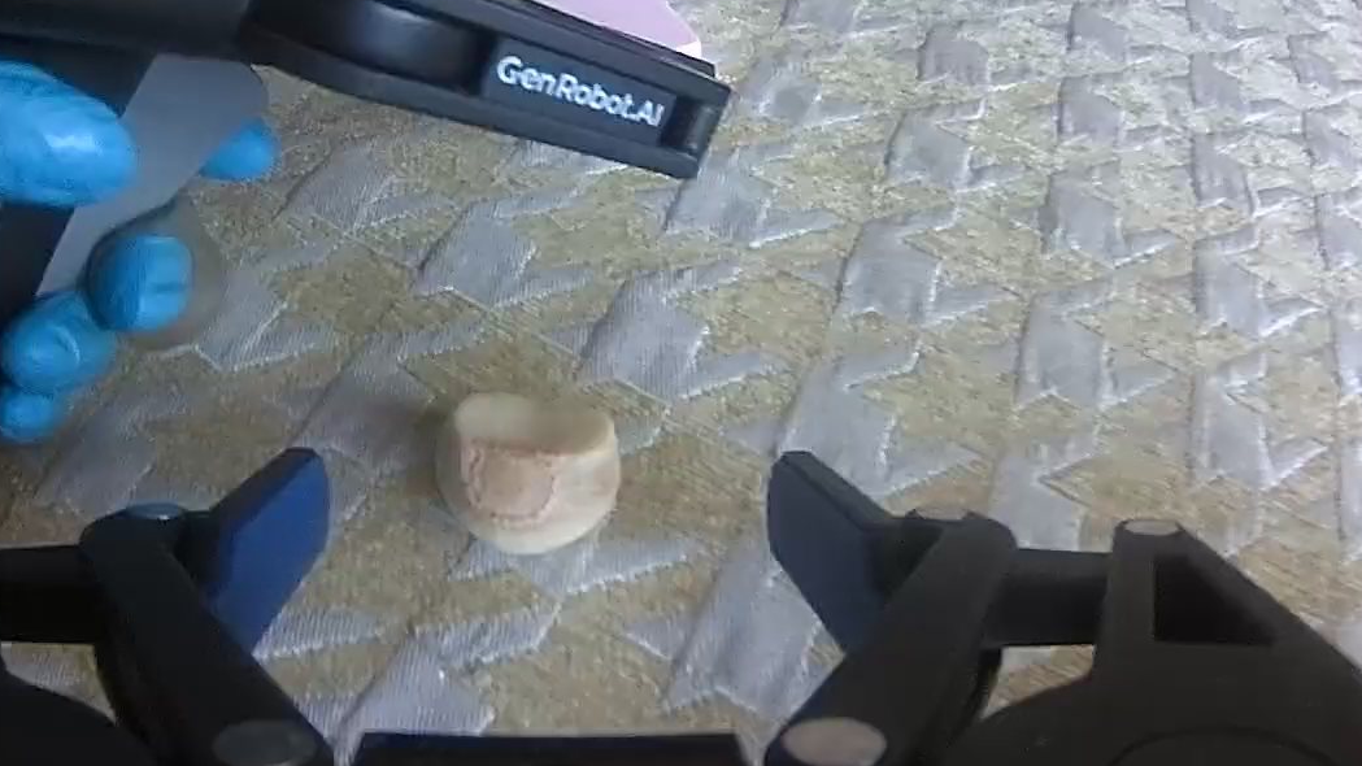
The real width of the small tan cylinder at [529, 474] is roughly 1.3 inches.
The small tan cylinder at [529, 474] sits 6.1 inches from the camera.
